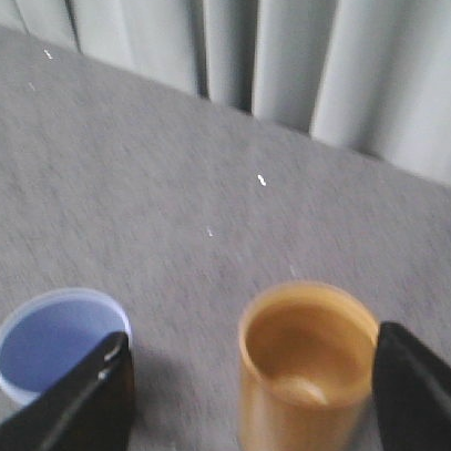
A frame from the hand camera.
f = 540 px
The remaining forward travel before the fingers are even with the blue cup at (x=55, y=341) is 215 millimetres.
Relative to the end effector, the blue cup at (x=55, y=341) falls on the left.
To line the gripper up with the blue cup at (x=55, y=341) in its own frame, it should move 135 millimetres left and 135 millimetres down.
